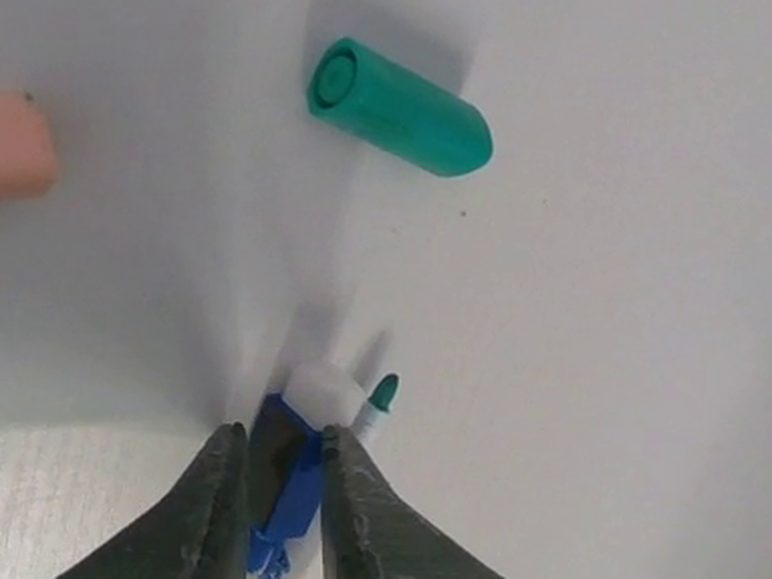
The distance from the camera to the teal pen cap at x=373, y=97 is 0.123 m.
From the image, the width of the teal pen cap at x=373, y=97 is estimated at 0.011 m.
